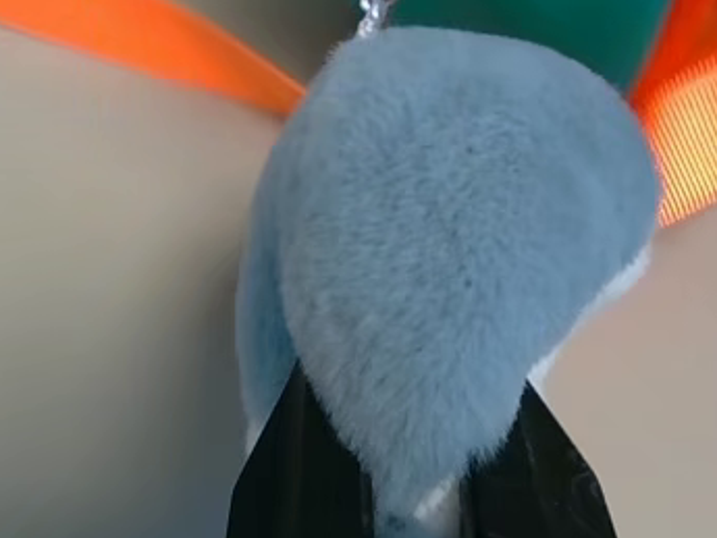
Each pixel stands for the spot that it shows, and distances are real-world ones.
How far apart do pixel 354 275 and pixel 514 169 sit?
2.5cm

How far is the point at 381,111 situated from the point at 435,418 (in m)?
0.04

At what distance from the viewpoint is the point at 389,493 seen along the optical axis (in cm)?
8.8

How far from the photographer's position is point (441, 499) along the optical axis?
0.288 feet

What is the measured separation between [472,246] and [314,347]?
22 mm

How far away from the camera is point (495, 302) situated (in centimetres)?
9.7

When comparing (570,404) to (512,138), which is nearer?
(512,138)

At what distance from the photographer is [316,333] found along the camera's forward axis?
3.88 inches

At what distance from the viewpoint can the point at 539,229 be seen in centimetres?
10.2

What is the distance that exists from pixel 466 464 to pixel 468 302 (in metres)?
0.02

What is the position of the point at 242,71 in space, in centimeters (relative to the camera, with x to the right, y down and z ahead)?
(-3.5, -5.9, 25.1)

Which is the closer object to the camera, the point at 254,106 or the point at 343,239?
the point at 343,239

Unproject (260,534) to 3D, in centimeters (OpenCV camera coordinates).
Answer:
(-1.0, 2.7, 8.3)

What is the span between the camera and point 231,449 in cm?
20.5

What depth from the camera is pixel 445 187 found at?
10.3 centimetres

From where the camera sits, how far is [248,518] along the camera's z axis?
0.09 m

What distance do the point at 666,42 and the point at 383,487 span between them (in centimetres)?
13.0

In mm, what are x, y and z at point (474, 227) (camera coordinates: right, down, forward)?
(14, -5, 100)

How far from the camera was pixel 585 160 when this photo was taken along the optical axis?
0.356 ft
